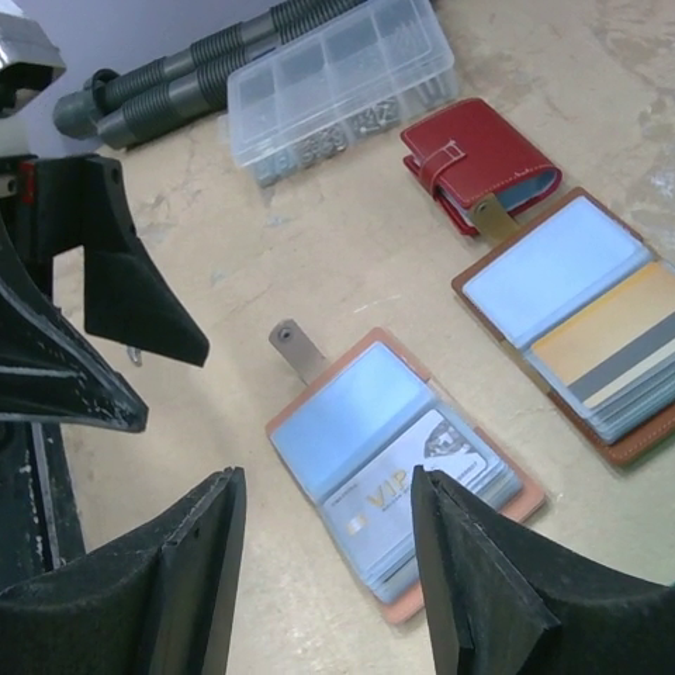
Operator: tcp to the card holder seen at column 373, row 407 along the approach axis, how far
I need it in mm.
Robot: Close to 150mm.
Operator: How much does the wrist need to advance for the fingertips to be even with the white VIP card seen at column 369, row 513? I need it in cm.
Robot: About 8.0cm along the axis.
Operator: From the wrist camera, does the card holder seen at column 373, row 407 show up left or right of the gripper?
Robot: Hmm, right.
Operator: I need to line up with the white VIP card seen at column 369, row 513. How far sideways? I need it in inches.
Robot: Roughly 0.8in to the right.
